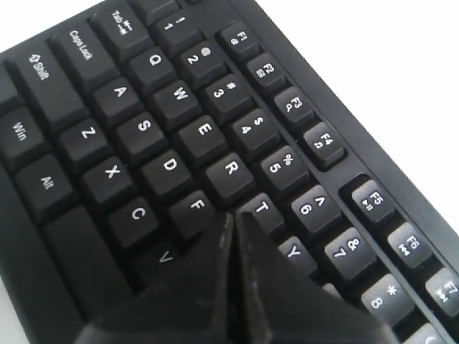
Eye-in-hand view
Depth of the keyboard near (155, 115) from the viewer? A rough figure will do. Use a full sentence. Measured from the camera, the keyboard near (155, 115) is 14 cm away.
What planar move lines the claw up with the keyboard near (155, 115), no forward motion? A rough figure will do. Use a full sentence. Aiming the tool tip at the keyboard near (155, 115) without moving forward requires 3 cm to the left and 4 cm up.
